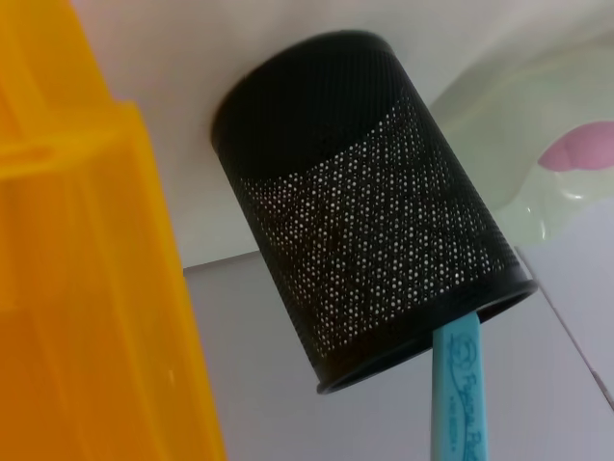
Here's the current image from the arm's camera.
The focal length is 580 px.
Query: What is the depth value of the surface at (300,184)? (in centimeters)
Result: 18.7 centimeters
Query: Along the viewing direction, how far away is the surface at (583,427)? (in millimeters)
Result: 423 millimeters
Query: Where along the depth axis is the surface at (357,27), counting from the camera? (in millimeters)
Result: 205 millimeters
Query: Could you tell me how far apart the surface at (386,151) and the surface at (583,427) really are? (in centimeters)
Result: 33.9 centimeters
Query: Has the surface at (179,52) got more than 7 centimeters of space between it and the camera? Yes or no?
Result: Yes
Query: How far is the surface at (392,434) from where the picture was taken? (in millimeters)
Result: 367 millimeters
